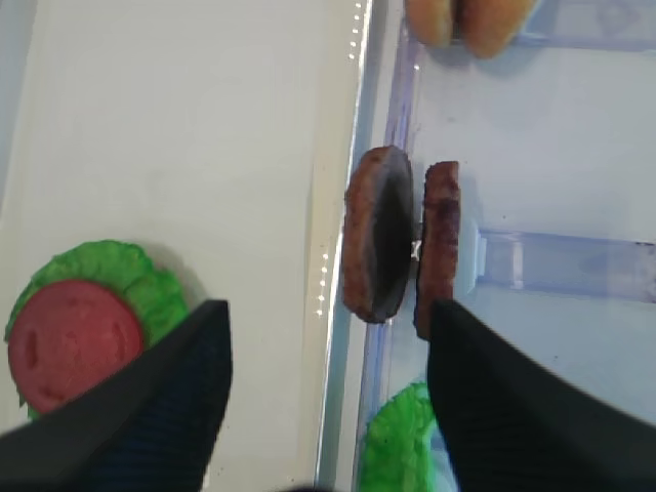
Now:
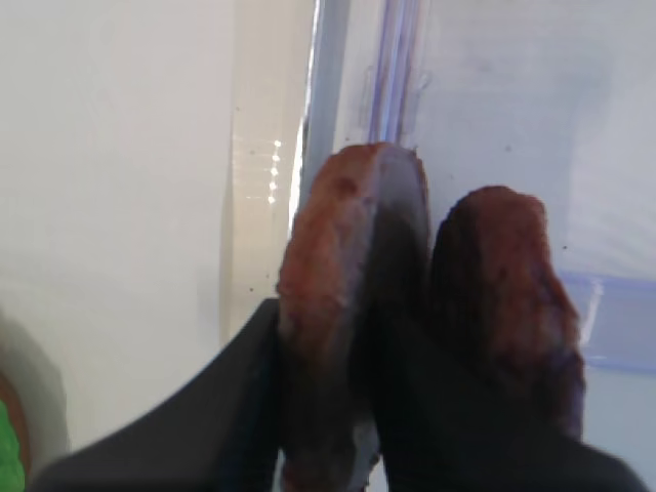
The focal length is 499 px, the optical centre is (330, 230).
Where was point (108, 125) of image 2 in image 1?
[249, 157]
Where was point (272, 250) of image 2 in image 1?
[334, 222]
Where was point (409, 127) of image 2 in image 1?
[410, 151]
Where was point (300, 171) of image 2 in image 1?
[350, 177]
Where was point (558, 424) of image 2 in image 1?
[448, 224]
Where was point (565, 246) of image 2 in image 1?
[504, 216]
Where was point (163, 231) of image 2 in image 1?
[275, 212]
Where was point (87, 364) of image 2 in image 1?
[228, 291]
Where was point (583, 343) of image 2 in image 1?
[523, 275]
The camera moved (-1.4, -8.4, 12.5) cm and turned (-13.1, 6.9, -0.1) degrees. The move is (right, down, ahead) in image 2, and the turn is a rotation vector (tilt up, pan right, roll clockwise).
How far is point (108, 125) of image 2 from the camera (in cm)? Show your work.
In image 1: (249, 157)
Lens distortion: small
Corrected for the turn = (249, 157) rotated by (13.1, -6.9, 0.1) degrees = (178, 30)
Parallax in y = 30 - 125 = -95 px
Pixels from centre = 30 - 230 = -200 px
Depth = (focal length × move down - pixels from centre × move ahead) / parallax = (499 × (-8.4) - (-200) × 12.5) / (-95) = (-4191.6 - (-2500)) / (-95) = -1691.6 / (-95) = 17.8 cm
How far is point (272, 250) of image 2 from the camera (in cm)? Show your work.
In image 1: (334, 222)
Lens distortion: small
Corrected for the turn = (334, 222) rotated by (13.1, -6.9, 0.1) degrees = (273, 105)
Parallax in y = 105 - 250 = -145 px
Pixels from centre = 105 - 230 = -125 px
Depth = (focal length × move down - pixels from centre × move ahead) / parallax = (499 × (-8.4) - (-125) × 12.5) / (-145) = (-4191.6 - (-1562.5)) / (-145) = -2629.1 / (-145) = 18.1 cm
